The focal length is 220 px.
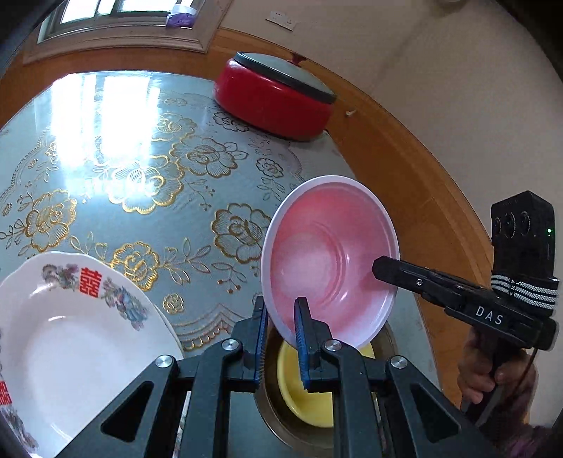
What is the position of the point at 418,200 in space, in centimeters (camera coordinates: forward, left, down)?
(98.1, -74.8, -24.2)

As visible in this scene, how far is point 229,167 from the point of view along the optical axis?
331 mm

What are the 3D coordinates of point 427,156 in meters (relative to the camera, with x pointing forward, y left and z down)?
(0.915, -0.807, -0.488)

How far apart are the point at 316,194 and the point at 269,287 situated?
2.77 inches

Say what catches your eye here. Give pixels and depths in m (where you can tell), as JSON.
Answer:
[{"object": "pink bowl", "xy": [330, 260], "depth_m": 0.171}, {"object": "metal dish", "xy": [267, 412], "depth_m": 0.127}, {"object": "red electric pot", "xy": [274, 102], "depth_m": 0.391}, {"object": "table", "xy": [140, 169], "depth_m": 0.246}, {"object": "white plate", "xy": [73, 356]}, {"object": "yellow bowl", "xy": [314, 408], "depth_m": 0.141}]

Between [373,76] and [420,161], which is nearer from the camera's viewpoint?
[420,161]

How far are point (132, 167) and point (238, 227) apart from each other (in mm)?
182

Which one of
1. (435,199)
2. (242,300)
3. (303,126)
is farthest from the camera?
(435,199)

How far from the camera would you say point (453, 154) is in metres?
0.771

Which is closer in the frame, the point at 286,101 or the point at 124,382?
the point at 124,382

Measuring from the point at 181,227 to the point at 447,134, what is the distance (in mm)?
1282

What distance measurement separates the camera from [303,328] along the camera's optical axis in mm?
91

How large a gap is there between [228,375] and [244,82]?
19.69 inches

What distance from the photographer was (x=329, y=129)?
1452 millimetres

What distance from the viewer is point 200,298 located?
0.669 feet

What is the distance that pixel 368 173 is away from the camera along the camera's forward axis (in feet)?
4.250

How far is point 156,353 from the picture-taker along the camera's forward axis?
11.9cm

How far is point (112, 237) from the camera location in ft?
0.602
